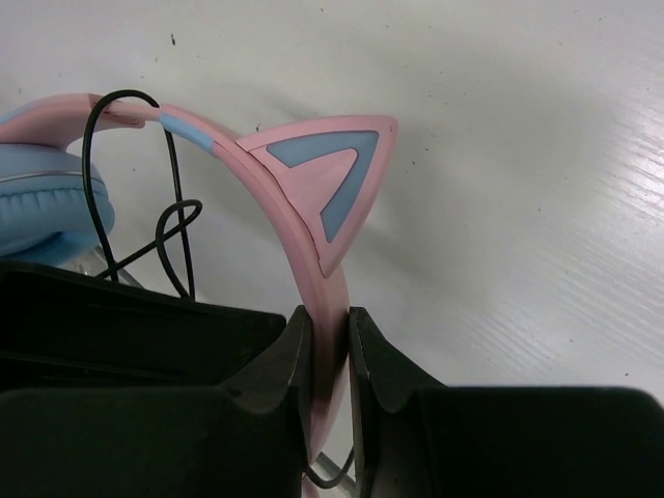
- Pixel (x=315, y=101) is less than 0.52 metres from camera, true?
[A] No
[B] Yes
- [B]
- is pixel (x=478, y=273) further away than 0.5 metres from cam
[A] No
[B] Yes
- [A]
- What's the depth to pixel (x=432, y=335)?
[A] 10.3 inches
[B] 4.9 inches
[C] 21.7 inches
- [A]
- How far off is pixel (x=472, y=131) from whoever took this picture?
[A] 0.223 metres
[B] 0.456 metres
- [A]
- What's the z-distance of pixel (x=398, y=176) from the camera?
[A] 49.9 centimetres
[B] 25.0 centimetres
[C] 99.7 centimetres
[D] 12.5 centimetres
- [B]
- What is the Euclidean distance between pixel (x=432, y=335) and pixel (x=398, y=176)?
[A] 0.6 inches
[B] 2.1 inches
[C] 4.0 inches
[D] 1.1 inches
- [C]
